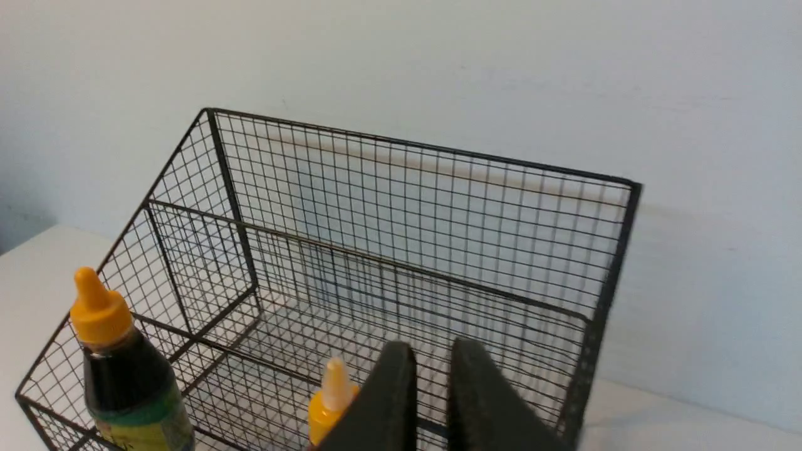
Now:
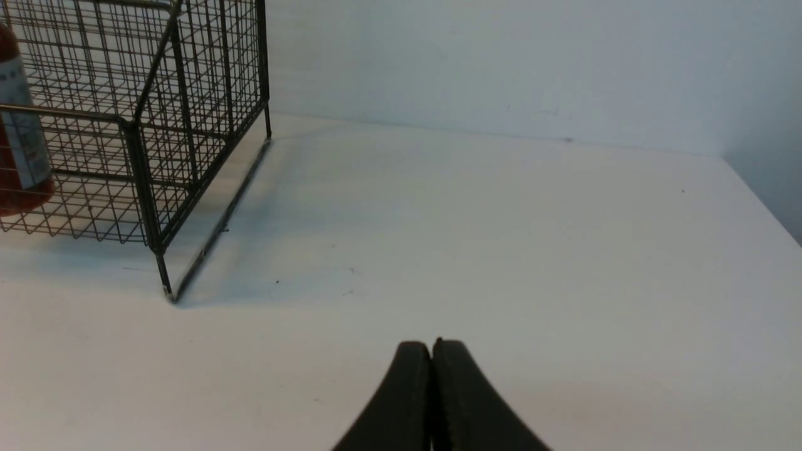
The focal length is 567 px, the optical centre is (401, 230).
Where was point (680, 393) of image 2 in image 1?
out of view
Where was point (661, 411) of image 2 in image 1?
out of view
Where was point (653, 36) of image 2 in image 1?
out of view
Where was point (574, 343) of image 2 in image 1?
out of view
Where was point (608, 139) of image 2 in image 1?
out of view
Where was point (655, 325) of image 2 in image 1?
out of view
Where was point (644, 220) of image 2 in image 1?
out of view
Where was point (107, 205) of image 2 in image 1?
out of view
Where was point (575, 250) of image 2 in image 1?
out of view
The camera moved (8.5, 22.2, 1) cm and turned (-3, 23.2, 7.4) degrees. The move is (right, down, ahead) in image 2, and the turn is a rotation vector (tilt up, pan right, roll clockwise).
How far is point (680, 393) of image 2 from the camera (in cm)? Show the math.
Match in image 1: out of view, so can't triangulate
Estimated depth: about 34.3 cm
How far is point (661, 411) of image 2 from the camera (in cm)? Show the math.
Match in image 1: out of view, so can't triangulate
Estimated depth: about 33.1 cm
